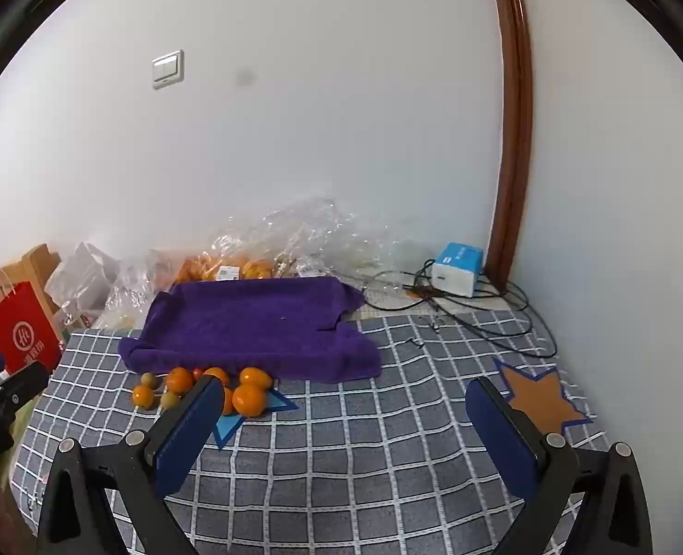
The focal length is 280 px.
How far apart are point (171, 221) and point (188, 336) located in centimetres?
35.9

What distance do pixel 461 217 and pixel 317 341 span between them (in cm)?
46.4

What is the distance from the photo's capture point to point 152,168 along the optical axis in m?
0.550

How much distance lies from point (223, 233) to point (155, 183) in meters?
0.243

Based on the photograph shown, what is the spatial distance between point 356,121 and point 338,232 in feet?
0.806

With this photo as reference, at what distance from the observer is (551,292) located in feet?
1.529

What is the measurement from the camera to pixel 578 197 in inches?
14.40

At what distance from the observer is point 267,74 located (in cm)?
47.8

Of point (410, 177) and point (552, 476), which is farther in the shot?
point (410, 177)

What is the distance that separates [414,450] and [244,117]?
66.0 cm

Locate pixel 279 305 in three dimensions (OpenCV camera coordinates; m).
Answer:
(-0.112, 0.050, 0.504)

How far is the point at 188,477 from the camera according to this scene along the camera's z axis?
21.7 cm

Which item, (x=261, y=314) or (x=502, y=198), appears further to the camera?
(x=502, y=198)

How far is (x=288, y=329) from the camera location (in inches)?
17.51

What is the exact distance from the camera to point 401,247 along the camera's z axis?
0.598 metres

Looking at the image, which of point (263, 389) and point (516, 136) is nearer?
point (263, 389)

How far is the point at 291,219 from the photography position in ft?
1.998

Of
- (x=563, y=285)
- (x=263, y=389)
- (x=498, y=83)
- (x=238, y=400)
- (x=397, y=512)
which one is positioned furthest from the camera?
(x=498, y=83)

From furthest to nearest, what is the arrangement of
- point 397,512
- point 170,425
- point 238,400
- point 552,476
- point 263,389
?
point 263,389
point 238,400
point 397,512
point 170,425
point 552,476

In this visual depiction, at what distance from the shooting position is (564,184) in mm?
400

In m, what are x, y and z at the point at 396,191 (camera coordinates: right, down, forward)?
(0.122, -0.195, 0.611)

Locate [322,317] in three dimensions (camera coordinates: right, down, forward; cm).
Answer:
(-3.1, 6.6, 46.5)

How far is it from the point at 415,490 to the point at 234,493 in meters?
0.183
